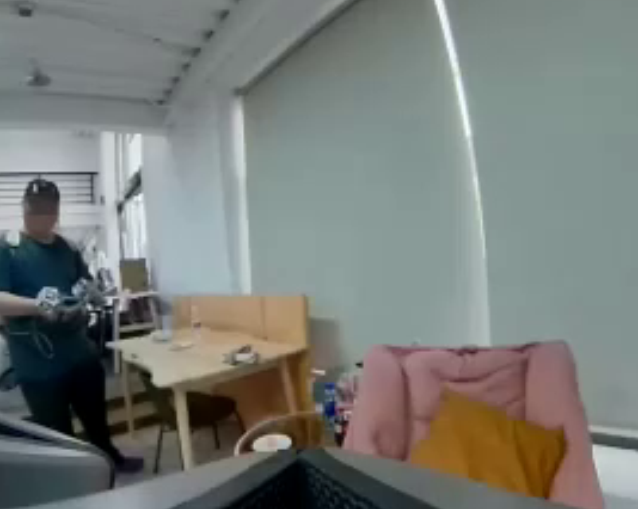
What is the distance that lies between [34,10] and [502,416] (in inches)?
114.64

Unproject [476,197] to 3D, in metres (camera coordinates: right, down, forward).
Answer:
(0.628, -0.232, 1.367)

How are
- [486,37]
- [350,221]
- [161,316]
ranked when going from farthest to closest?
[161,316], [350,221], [486,37]

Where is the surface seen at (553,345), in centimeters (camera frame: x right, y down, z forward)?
(69.4, 26.4, 94.1)

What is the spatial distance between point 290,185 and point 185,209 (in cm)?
124.9

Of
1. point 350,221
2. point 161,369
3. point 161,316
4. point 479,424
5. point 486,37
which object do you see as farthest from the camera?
point 161,316

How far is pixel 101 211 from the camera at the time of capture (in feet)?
15.952

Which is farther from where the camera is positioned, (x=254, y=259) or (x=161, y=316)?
(x=161, y=316)

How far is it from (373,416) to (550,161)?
3.435 ft

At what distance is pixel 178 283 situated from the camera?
3.205 m

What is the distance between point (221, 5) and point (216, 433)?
273.8cm

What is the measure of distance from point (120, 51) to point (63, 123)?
833 mm

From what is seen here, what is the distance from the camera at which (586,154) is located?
3.401ft

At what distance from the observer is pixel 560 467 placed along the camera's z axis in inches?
27.05

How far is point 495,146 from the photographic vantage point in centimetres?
128.3

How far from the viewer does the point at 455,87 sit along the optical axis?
54.69 inches

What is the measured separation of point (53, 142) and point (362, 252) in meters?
5.076

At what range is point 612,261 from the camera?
0.994 meters

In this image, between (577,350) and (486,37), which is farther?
(486,37)

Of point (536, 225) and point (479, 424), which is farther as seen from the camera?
point (536, 225)

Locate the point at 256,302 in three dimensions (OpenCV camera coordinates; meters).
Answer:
(-0.378, 0.290, 2.156)

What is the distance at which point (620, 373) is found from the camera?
0.969 m

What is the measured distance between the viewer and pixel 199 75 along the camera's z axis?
2505mm
